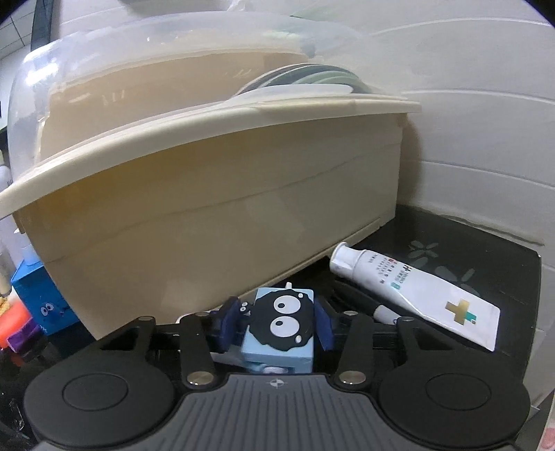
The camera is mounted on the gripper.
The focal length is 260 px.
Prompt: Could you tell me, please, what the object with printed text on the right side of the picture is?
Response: A white tube

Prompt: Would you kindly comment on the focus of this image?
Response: The image is a little soft but clear enough to make out the main objects.

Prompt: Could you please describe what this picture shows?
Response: A black gripper is at the bottom of the view, close to a pale blue-capped object on a dark surface, with a white tube to the right and a large beige container with a clear cover behind.

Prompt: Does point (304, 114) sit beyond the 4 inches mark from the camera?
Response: Yes

